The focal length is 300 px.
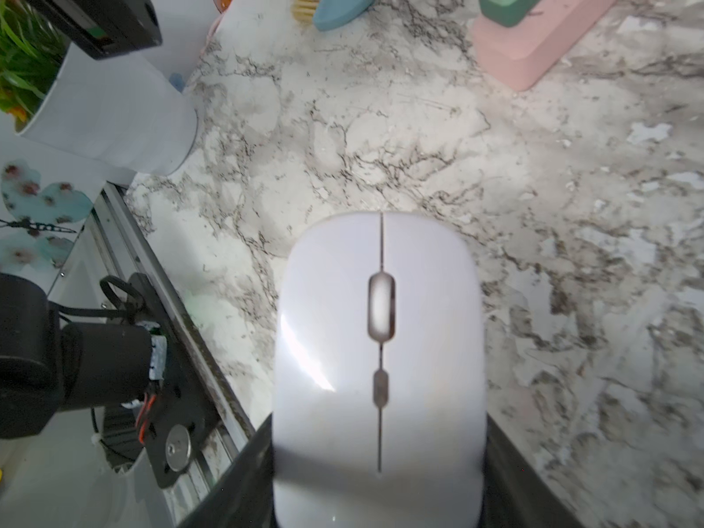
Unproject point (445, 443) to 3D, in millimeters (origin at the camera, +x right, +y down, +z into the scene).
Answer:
(22, 39, 68)

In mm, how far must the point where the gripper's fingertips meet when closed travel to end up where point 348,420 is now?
31

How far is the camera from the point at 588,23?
0.15 m

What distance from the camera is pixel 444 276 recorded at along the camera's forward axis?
0.07 m

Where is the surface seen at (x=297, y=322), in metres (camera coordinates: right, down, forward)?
(-0.013, 0.014, 0.075)

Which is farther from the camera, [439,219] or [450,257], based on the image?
[439,219]

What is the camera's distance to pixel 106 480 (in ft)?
0.94

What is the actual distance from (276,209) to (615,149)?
0.23 meters

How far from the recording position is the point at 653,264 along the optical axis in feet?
0.41

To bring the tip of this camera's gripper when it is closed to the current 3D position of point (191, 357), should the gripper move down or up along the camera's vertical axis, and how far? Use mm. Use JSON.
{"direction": "down", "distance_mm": 27}

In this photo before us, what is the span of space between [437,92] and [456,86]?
0.01m

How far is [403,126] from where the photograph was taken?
0.21 meters

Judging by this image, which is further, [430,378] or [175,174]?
[175,174]

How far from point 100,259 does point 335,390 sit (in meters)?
0.47

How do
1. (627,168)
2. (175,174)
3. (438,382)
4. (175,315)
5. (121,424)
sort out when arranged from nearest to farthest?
(438,382) → (627,168) → (121,424) → (175,315) → (175,174)

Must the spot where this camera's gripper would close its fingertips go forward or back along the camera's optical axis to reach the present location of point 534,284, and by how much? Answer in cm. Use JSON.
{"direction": "forward", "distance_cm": 5.1}

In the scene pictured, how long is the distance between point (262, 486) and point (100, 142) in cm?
35.3

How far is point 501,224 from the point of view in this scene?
0.529 ft

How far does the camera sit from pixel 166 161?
1.145 feet

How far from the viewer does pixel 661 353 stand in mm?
116

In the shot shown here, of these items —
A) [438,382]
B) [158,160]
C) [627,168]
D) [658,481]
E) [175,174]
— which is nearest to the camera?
[438,382]

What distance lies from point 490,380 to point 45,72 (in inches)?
15.66

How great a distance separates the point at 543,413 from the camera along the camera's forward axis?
0.13m

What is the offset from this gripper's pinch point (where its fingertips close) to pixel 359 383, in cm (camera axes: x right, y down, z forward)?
(-0.5, -2.4, -2.5)

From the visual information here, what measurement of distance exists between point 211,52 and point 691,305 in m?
0.50

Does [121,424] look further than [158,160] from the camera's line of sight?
No

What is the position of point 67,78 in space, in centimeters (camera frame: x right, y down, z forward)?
(-22.9, -14.0, 25.4)
